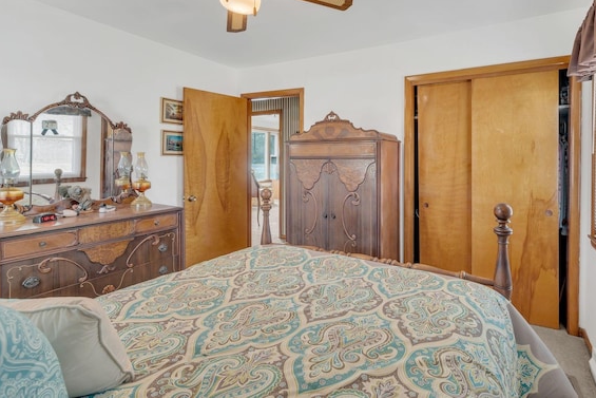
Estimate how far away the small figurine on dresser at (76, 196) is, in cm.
260.2
